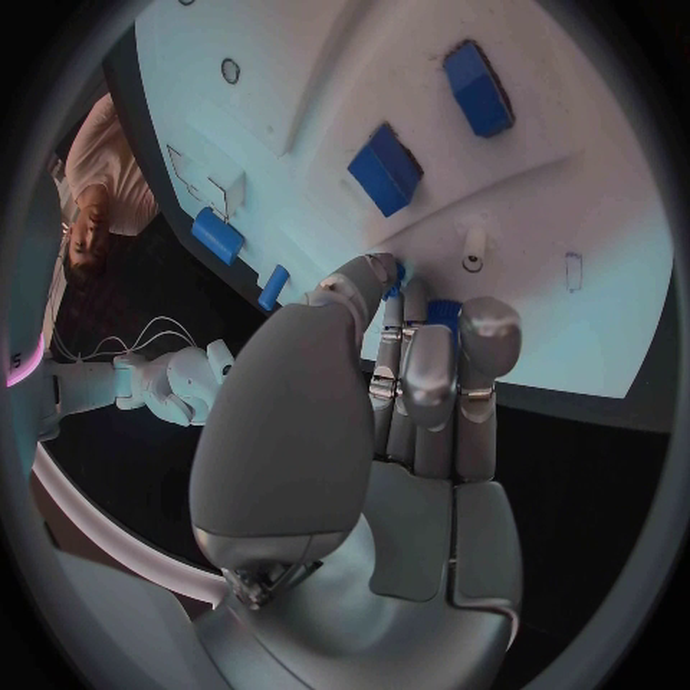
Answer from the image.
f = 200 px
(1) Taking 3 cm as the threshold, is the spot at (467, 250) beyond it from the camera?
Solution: yes
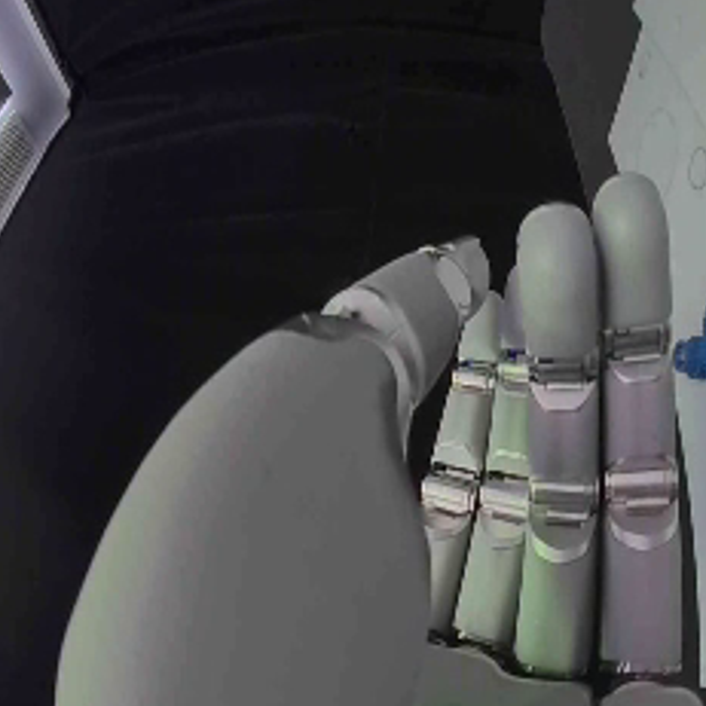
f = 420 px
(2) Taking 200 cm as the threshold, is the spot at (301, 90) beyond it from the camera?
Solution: no
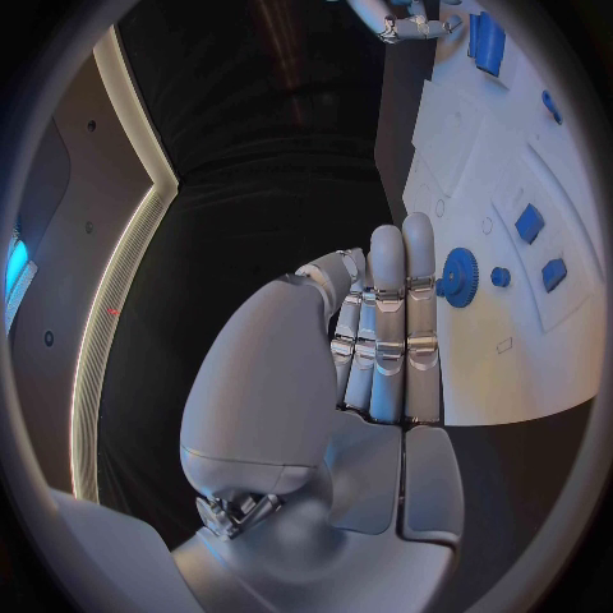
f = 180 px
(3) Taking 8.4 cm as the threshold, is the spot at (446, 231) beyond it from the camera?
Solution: yes
